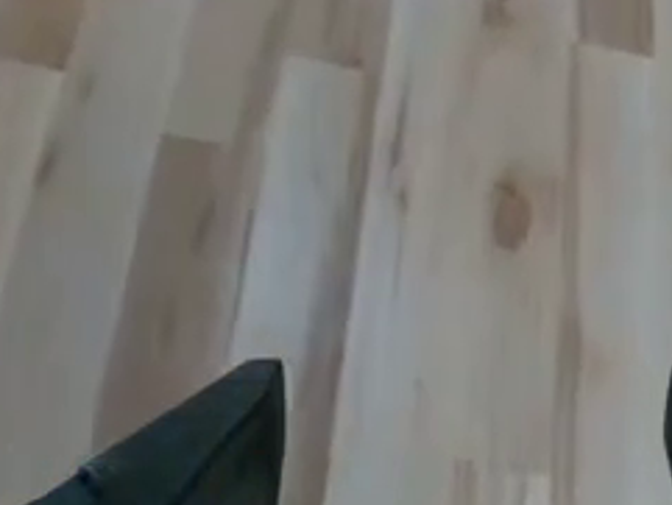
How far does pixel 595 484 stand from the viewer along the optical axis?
35.7 centimetres

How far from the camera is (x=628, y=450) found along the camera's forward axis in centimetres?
36.4

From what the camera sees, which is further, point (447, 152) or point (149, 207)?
point (447, 152)

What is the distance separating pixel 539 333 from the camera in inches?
14.82

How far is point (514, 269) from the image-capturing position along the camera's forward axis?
1.263 ft

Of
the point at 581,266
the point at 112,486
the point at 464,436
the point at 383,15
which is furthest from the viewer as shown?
the point at 383,15

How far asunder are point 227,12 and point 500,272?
6.60 inches

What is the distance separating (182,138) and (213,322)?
3.18 inches

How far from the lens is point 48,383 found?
0.343m

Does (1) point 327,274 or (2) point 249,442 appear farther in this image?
(1) point 327,274

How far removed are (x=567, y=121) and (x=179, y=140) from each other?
0.578ft

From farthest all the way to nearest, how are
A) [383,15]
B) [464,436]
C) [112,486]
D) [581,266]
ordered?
[383,15] → [581,266] → [464,436] → [112,486]

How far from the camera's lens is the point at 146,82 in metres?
0.391

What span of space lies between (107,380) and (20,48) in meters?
0.147

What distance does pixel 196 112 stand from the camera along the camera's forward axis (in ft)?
1.279

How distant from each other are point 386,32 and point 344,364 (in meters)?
0.158

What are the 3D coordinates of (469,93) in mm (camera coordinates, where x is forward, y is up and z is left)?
(413, 73, -62)

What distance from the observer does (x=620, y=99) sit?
42.3 centimetres

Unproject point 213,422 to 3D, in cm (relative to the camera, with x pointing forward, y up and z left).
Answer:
(8.7, -1.6, 1.1)

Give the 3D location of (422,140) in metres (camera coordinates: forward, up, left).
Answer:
(0.400, 0.050, -0.039)

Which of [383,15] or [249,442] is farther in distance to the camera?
[383,15]

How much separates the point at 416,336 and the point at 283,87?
0.124 meters

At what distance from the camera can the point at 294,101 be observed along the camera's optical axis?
15.67 inches
